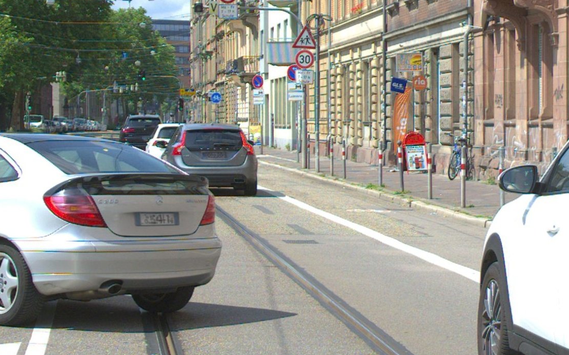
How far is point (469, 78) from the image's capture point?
43863 mm

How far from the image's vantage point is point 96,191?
12.3 metres

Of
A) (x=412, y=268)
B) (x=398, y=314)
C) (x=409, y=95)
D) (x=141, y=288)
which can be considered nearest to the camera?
(x=141, y=288)

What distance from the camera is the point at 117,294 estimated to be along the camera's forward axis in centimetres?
1238

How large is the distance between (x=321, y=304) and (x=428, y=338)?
2.26 meters

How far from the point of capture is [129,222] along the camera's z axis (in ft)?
40.6

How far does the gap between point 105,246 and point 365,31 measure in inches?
1997

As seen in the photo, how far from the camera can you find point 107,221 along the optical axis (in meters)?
12.4

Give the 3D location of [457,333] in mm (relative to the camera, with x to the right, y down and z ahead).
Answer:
(1240, 1115, 12642)

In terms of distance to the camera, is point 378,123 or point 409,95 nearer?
point 409,95

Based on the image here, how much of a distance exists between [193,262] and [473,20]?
3120 cm

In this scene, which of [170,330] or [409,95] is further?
[409,95]

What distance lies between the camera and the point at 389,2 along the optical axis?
5641 centimetres

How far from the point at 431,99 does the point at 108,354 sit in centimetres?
3760

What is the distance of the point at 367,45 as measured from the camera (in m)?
61.3

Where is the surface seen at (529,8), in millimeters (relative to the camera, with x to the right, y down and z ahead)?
(5038, -3461, 36107)

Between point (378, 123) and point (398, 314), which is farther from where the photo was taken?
point (378, 123)

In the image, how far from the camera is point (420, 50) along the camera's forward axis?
5064 cm

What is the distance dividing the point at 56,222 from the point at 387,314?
2.91 m

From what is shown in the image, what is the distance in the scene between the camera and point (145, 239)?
12.5 metres

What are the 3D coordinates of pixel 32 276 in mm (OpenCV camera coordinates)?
(-1799, 703, 12655)

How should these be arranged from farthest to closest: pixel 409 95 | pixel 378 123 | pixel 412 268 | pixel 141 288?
pixel 378 123
pixel 409 95
pixel 412 268
pixel 141 288

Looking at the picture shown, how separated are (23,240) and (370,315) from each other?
2.82 m
